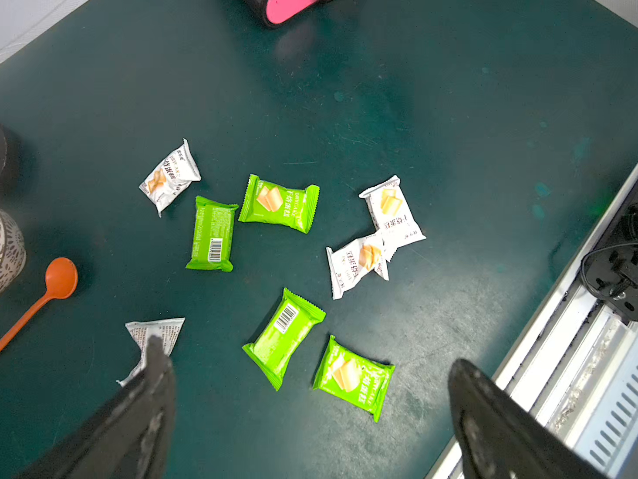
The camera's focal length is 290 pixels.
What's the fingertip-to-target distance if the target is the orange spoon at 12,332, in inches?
Around 15.8 in to the orange spoon at 12,332.
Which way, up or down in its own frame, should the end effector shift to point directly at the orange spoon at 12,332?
Move down.
